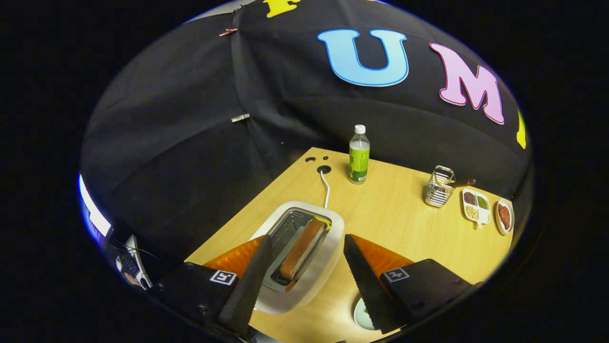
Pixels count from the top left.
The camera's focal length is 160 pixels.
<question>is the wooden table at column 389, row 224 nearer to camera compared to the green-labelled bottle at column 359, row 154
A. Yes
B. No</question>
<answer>A.</answer>
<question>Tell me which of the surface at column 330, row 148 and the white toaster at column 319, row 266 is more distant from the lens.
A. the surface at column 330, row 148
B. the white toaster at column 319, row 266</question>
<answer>A.</answer>
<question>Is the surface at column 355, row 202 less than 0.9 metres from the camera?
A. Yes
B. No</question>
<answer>A.</answer>
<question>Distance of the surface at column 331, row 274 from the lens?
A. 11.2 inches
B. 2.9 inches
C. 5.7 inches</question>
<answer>A.</answer>
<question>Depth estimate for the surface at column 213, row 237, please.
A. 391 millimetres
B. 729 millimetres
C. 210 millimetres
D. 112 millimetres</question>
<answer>A.</answer>
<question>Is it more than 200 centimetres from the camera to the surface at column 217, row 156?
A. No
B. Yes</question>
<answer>A.</answer>
